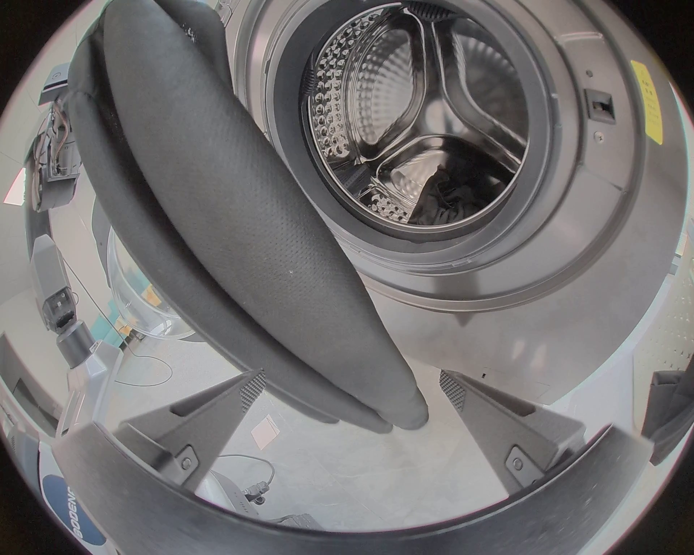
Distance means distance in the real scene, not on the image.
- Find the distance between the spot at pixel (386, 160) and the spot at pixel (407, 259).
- 36.1 cm
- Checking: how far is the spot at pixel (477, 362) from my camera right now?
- 26.8 cm
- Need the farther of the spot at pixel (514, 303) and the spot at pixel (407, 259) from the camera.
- the spot at pixel (407, 259)
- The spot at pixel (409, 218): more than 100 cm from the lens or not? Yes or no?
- no
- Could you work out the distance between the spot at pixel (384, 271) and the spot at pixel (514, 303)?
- 17.7 cm
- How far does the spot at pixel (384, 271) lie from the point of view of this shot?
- 28.1 cm
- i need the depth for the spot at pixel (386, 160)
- 45.2 cm
